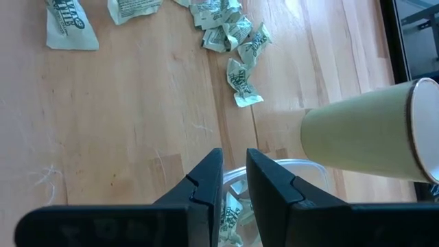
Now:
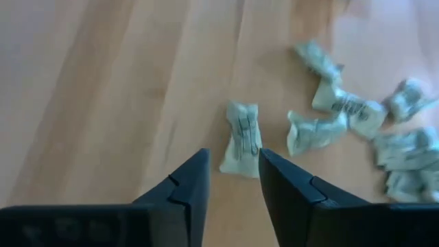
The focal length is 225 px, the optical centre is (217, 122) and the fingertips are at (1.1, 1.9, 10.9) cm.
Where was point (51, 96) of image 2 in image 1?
out of view
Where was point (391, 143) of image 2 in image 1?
[202, 8]
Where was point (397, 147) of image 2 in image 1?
[207, 10]
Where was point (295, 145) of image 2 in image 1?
[119, 15]
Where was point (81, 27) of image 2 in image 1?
out of view
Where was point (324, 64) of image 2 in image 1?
out of view
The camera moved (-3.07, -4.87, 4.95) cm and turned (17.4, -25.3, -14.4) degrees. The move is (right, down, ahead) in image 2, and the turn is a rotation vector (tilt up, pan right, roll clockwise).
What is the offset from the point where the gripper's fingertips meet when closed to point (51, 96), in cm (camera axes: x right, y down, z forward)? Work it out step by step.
Same point in image 1: out of view, so can't triangulate
Estimated depth ≈ 15.0 cm
Right of the camera ≈ -11.3 cm
Down from the camera ≈ -1.8 cm
Offset = (right, down, depth) - fingertips = (-11.3, -1.8, 15.0) - (1.1, 1.9, 10.9) = (-12.4, -3.7, 4.1) cm
Would closing now pinch that exact spot? no
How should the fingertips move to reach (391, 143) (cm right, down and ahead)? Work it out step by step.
Same point in image 1: (202, 8)
Lens distortion: small
Without the rotation = (202, 8) rotated by (-17.4, 25.3, 14.4) degrees = (323, 91)
Shift in x = 323 - 391 = -68 px
Pixels from centre = 323 - 217 = 106 px
Depth = (focal length × move right - pixels from centre × move ahead) / shift = (225 × (-3.07) - 106 × 4.95) / (-68) = (-690.75 - 524.7) / (-68) = -1215.45 / (-68) = 17.9 cm
Right of the camera ≈ 14.0 cm
Down from the camera ≈ 1.7 cm
Offset = (right, down, depth) - fingertips = (14.0, 1.7, 17.9) - (1.1, 1.9, 10.9) = (12.9, -0.2, 7.0) cm
Would closing now pinch that exact spot? no
